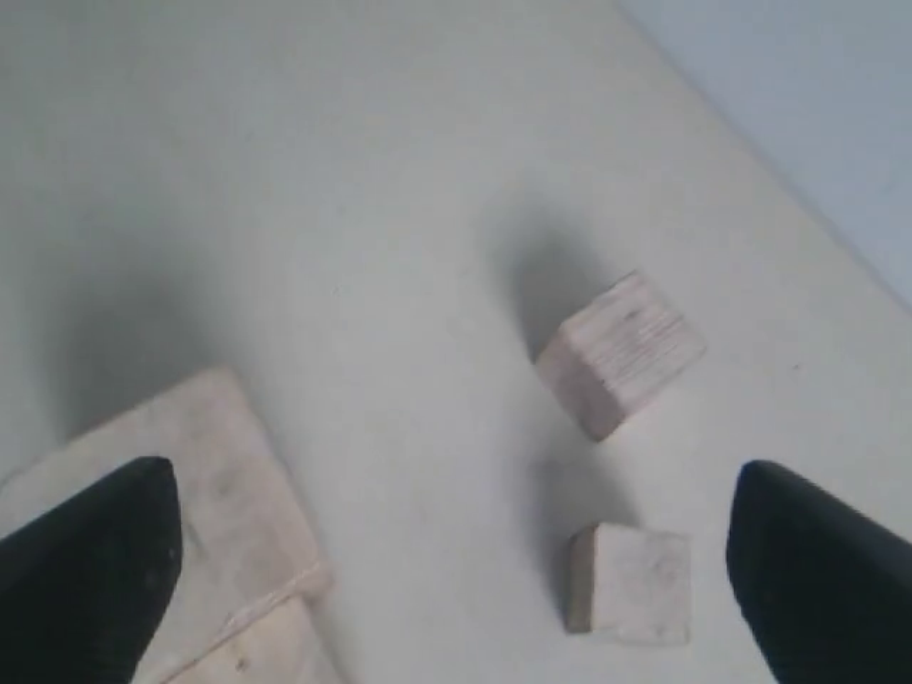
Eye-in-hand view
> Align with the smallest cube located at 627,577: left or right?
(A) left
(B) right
(B) right
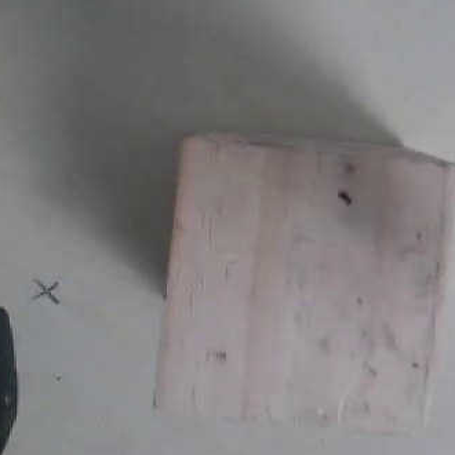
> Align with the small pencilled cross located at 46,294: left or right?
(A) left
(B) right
(A) left
